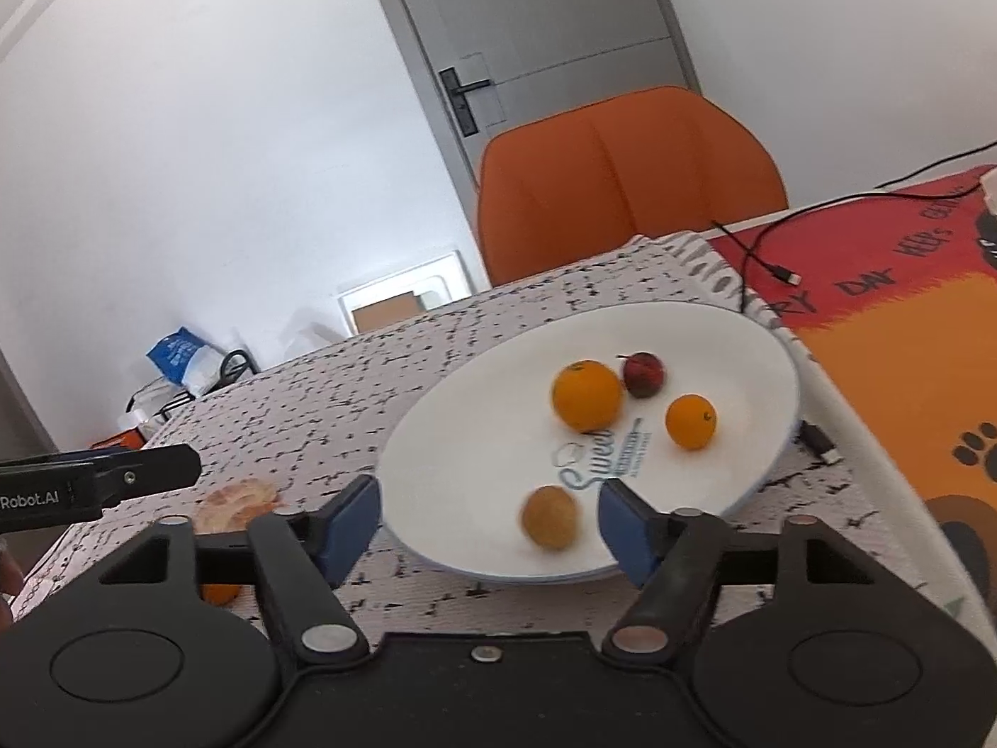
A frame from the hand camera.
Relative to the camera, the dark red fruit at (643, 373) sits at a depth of 0.278 meters.
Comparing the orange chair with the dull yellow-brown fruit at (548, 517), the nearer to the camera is the dull yellow-brown fruit.
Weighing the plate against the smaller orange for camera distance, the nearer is the smaller orange.
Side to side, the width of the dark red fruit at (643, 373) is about 0.024 meters.
